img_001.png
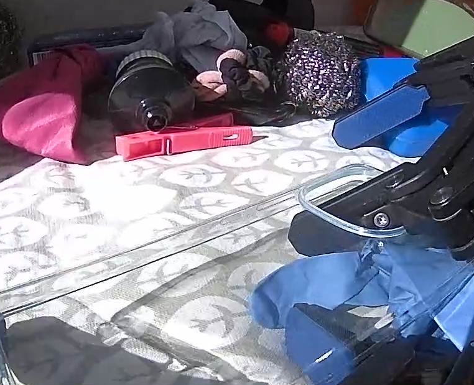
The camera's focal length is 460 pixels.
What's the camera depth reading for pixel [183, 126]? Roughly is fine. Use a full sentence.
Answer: From the look of it, pixel [183, 126] is 226 mm from the camera.
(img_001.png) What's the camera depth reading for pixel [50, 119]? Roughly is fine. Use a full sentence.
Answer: From the lens, pixel [50, 119] is about 203 mm away.
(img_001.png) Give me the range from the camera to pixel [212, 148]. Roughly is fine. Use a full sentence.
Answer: Measured from the camera, pixel [212, 148] is 226 mm away.
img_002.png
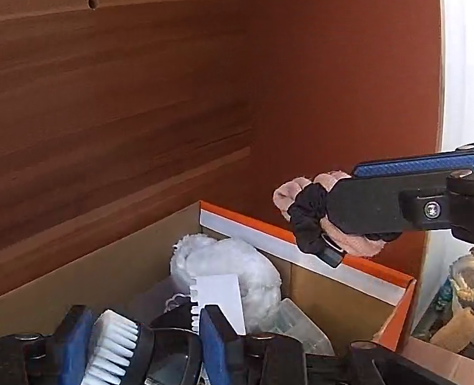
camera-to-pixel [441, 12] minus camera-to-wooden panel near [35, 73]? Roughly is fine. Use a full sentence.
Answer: Relative to the wooden panel near [35, 73], pixel [441, 12] is further back by 54 mm.
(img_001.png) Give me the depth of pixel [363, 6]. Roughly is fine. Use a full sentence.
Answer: Pixel [363, 6] lies at roughly 456 mm from the camera.
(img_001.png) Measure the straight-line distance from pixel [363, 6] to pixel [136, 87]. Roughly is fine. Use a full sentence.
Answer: Pixel [136, 87] lies at a distance from pixel [363, 6] of about 336 mm.
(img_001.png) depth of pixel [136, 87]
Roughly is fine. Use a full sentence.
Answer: Pixel [136, 87] has a depth from the camera of 215 mm.
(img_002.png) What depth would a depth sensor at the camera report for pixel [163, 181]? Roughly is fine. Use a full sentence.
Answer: Seen from the camera, pixel [163, 181] lies at a depth of 358 mm.
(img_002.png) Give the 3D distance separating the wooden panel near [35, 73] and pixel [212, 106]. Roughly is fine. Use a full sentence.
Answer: In the real scene, the wooden panel near [35, 73] and pixel [212, 106] are separated by 172 mm, point to point.
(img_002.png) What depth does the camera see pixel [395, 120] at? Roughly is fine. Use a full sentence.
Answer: Pixel [395, 120] is at a depth of 356 mm.
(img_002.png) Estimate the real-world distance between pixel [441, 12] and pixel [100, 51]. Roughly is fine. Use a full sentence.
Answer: Between pixel [441, 12] and pixel [100, 51], the distance is 247 mm.
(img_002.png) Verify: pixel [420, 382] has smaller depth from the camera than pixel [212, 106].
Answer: Yes
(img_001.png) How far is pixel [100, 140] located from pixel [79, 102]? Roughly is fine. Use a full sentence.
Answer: Pixel [79, 102] lies at a distance from pixel [100, 140] of about 22 mm.
